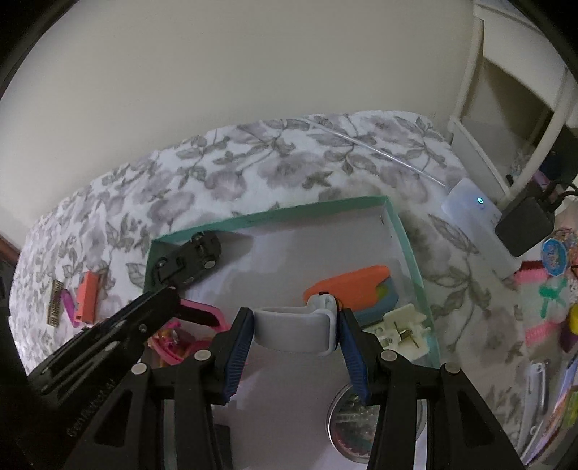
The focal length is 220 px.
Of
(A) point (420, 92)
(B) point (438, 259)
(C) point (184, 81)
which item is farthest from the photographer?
(A) point (420, 92)

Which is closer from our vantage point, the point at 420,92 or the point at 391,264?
the point at 391,264

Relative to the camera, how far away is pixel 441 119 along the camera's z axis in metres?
0.295

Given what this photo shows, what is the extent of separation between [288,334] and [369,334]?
40 millimetres

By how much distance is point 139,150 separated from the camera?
1.039 feet

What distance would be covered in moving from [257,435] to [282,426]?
0.022 metres

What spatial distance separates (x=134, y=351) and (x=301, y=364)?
11.8 centimetres

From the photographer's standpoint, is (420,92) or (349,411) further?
(420,92)

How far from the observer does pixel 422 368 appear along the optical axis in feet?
0.227

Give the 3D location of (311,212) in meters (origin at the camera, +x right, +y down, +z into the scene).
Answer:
(0.016, -0.037, 0.190)

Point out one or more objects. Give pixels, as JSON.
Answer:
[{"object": "grey band", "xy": [293, 331]}]

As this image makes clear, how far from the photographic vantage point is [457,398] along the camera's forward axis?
47 mm

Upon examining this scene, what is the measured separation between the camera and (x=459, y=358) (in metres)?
0.136

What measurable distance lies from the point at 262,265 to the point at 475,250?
21.9 cm

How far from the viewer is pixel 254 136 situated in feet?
0.915

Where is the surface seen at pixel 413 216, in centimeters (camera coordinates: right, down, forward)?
(12.1, -3.9, 20.0)

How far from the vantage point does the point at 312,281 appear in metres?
0.181

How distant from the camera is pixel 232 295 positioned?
183 millimetres
